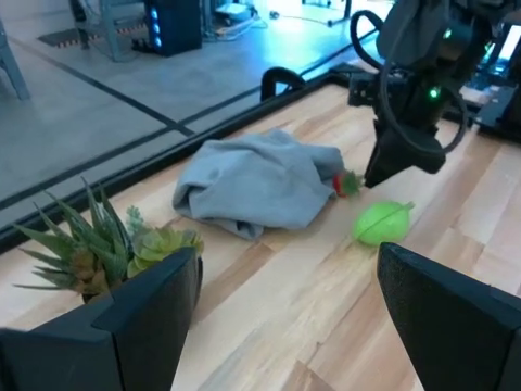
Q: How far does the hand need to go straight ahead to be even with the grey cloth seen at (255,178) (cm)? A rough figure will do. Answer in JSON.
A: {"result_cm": 31}
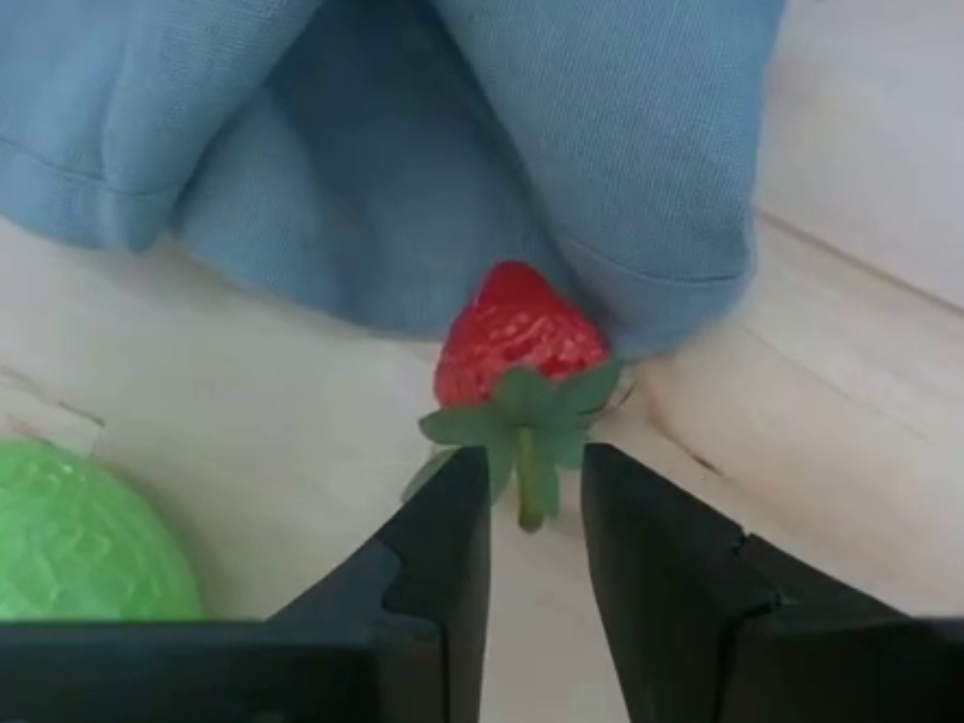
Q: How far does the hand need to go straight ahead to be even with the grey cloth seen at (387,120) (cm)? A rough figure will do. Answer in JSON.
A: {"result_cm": 6}
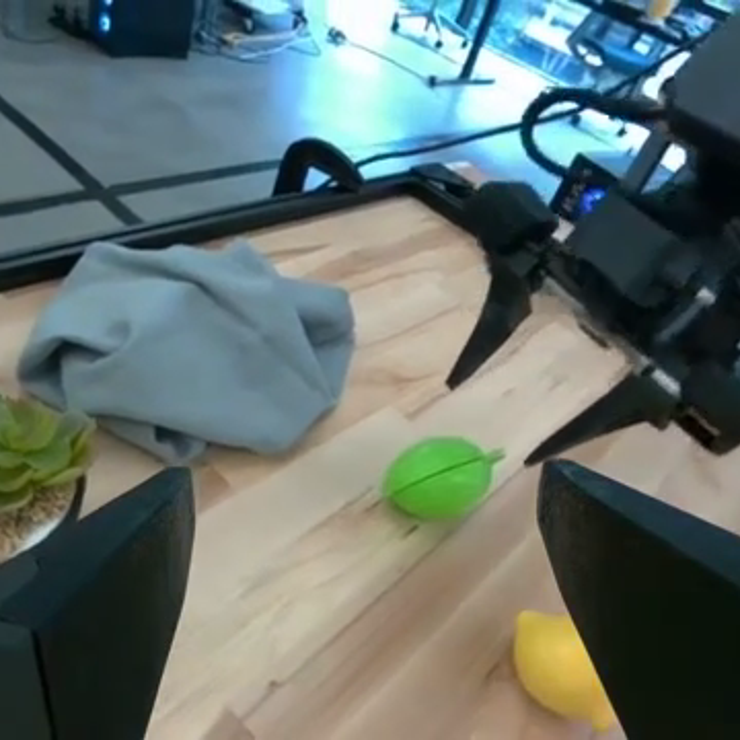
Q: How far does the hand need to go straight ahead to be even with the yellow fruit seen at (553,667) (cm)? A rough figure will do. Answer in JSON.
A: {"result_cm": 16}
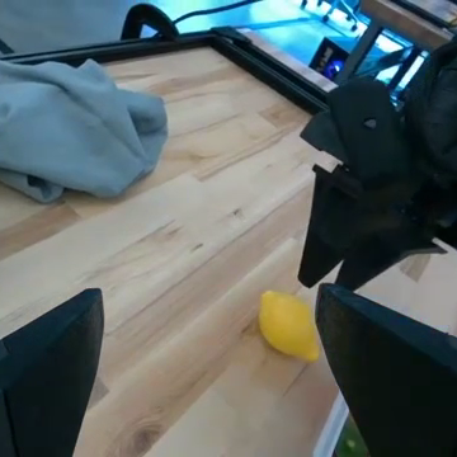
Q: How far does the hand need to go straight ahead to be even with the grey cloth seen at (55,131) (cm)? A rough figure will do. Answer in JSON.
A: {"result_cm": 28}
